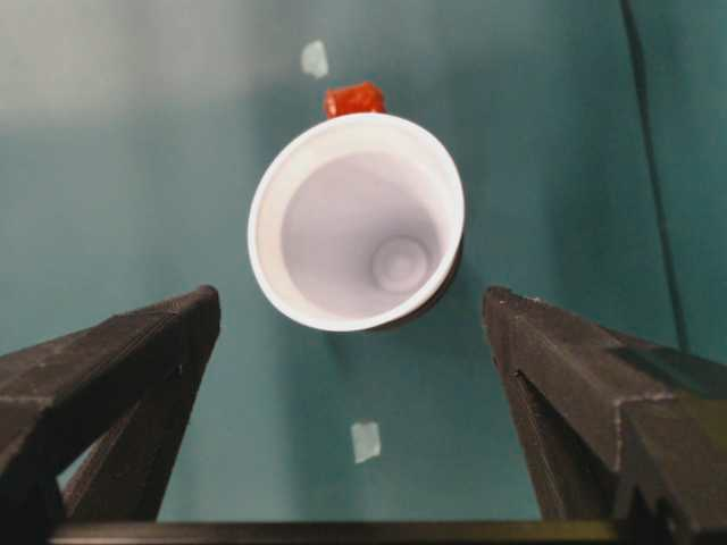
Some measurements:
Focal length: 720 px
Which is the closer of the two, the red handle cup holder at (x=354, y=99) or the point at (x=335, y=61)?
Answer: the red handle cup holder at (x=354, y=99)
